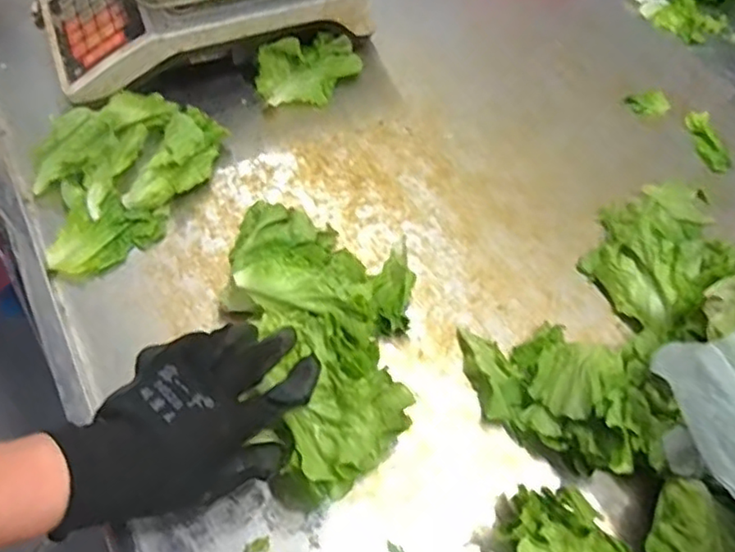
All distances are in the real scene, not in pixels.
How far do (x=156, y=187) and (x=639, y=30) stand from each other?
549 millimetres

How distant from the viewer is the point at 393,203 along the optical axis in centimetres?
60.4

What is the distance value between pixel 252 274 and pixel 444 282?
17.7 centimetres

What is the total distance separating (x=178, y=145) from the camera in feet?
1.833

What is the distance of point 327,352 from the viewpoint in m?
0.462

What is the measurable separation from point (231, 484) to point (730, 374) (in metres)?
0.307

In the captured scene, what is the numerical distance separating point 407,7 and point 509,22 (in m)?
0.114

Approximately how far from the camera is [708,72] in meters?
0.706

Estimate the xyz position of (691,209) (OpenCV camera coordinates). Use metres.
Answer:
(0.297, -0.061, 0.618)

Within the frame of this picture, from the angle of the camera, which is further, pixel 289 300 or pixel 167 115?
pixel 167 115

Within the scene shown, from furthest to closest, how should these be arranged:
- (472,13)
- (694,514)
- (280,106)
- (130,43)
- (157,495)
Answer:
(472,13), (280,106), (130,43), (694,514), (157,495)

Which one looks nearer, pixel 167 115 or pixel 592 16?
pixel 167 115

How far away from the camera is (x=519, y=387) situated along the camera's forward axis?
0.518 m

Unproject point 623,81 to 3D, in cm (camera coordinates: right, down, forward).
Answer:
(26.6, -20.2, 69.4)

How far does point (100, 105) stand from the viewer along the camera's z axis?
600mm

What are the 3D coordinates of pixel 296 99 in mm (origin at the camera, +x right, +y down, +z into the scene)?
(-71, -175, 639)

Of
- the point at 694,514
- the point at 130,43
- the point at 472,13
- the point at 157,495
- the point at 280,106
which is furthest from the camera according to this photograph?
the point at 472,13

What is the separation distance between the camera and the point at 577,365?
19.61 inches

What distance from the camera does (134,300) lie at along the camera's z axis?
0.535 m

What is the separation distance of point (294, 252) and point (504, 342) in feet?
0.620

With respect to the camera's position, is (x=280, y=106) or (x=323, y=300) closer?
(x=323, y=300)

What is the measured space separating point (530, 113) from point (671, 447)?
1.143 feet

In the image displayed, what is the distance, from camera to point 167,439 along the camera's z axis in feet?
1.196
